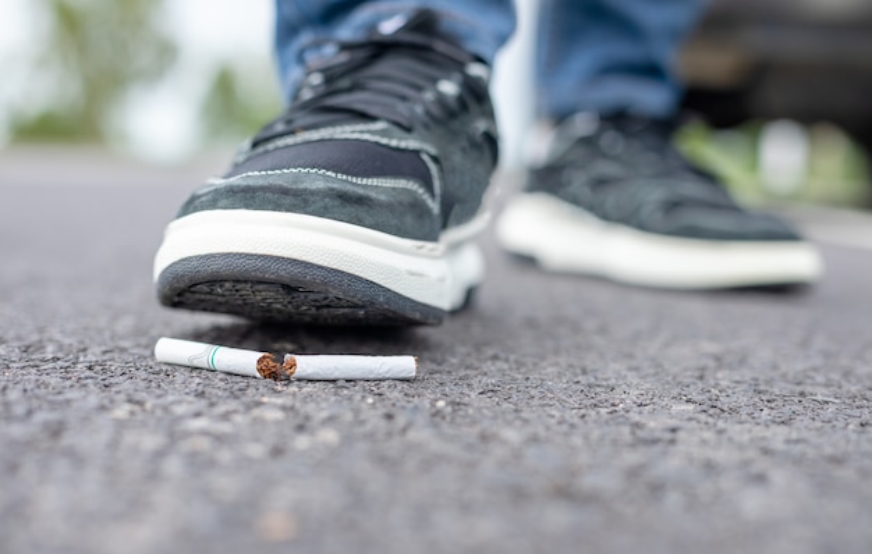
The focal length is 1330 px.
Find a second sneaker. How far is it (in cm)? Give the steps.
Position in the image: (645, 213)
Opposite edges: (528, 180), (821, 266)
Size in the image = √((821 − 528)² + (266 − 180)²) = 305 px
Real size ≈ 18.5 cm
Depth = focal length × real size / size in the image = 1330 × 18.5 / 305 = 80.7 cm
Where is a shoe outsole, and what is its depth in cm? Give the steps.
Position in the image: (311, 269)
Opposite edges: (155, 258), (478, 283)
Size in the image = √((478 − 155)² + (283 − 258)²) = 324 px
Real size ≈ 11.5 cm
Depth = focal length × real size / size in the image = 1330 × 11.5 / 324 = 47.2 cm
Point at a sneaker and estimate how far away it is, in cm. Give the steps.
Position in the image: (350, 195)
Opposite edges: (194, 309), (486, 84)
Size in the image = √((486 − 194)² + (309 − 84)²) = 369 px
Real size ≈ 13.9 cm
Depth = focal length × real size / size in the image = 1330 × 13.9 / 369 = 50.1 cm
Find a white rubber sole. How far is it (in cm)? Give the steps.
Position in the image: (335, 249)
Opposite edges: (167, 227), (482, 272)
Size in the image = √((482 − 167)² + (272 − 227)²) = 318 px
Real size ≈ 11.4 cm
Depth = focal length × real size / size in the image = 1330 × 11.4 / 318 = 47.7 cm
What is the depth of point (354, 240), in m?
0.475
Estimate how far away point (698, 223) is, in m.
0.753
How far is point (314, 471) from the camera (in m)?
0.374
